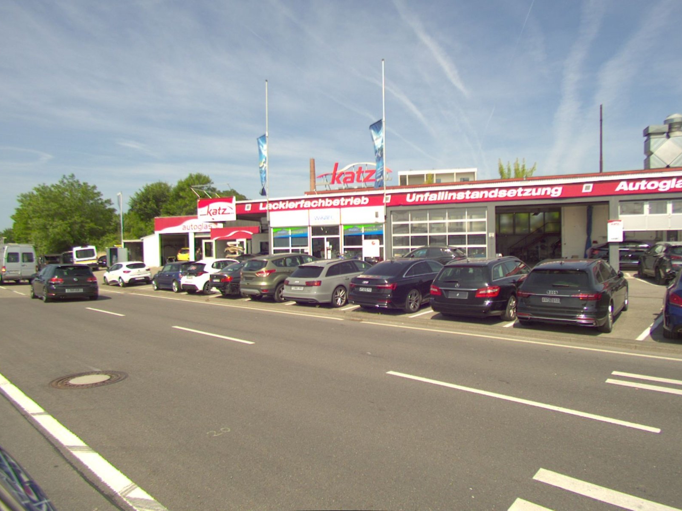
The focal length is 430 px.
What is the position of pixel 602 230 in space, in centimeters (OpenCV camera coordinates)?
(1602, -151, 2592)

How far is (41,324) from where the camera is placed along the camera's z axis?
1008 cm

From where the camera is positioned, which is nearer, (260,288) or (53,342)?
(53,342)

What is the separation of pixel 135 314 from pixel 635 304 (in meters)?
13.8

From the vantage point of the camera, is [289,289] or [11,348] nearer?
[11,348]

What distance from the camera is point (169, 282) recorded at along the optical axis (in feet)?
68.3

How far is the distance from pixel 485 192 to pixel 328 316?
14538 mm

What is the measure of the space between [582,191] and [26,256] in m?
32.7

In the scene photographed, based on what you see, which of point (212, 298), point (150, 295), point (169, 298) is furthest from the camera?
point (150, 295)

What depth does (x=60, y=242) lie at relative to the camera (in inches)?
2361

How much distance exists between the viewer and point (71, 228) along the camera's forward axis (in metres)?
58.1

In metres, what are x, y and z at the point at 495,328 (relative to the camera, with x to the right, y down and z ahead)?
(3.18, 1.46, 8.73)

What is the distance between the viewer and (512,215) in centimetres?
3879

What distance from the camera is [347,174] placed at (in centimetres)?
3144

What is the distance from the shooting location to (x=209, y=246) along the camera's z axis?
45193 millimetres

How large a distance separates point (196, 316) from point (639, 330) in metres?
10.3

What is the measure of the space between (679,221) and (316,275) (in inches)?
710

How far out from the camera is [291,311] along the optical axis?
12.6m

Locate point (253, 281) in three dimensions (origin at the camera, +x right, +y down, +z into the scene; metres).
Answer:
(-3.07, 0.87, 14.96)

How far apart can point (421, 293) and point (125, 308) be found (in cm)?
929

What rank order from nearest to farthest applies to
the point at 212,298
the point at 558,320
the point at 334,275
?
the point at 558,320 < the point at 334,275 < the point at 212,298

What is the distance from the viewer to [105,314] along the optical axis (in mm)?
12109

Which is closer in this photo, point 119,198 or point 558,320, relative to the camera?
point 558,320
